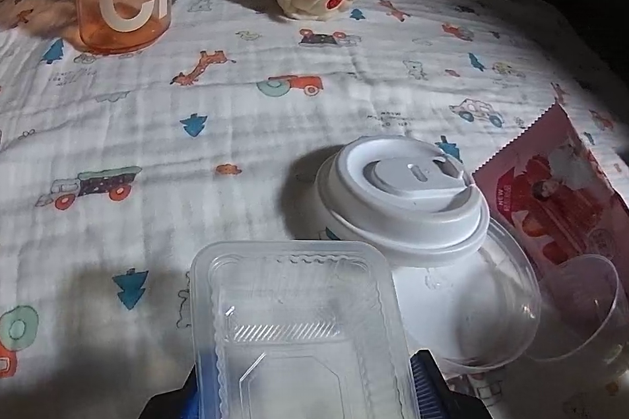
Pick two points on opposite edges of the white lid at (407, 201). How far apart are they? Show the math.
Actual size: about 8.7 cm
Edge pixels: (325, 162), (484, 238)
Size in pixels = sqrt((484 - 325)^2 + (238 - 162)^2) = 176 px
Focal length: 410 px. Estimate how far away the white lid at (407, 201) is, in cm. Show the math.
Distance = focal length * actual size / size in pixels = 410 * 8.7 / 176 = 20.3 cm
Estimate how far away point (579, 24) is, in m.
0.58
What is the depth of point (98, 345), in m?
0.15
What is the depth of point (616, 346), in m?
0.15
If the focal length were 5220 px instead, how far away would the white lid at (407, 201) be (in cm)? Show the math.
Distance = focal length * actual size / size in pixels = 5220 * 8.7 / 176 = 258.0 cm
